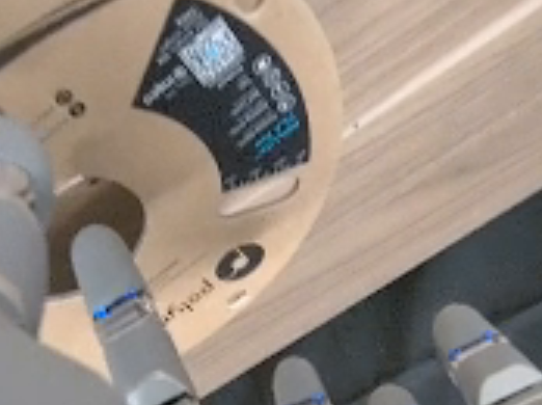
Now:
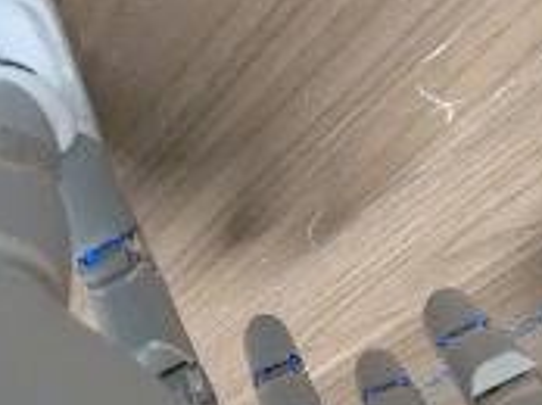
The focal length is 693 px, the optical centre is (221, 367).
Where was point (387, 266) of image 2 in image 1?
out of view
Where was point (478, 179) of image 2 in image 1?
out of view
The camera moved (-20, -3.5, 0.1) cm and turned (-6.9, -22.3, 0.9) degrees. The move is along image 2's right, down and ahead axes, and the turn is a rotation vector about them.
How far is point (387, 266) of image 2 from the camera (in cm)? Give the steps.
Same point in image 1: out of view, so can't triangulate
Estimated depth ≈ 26.8 cm
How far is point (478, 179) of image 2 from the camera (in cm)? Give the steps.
Same point in image 1: out of view, so can't triangulate
Estimated depth ≈ 23.4 cm
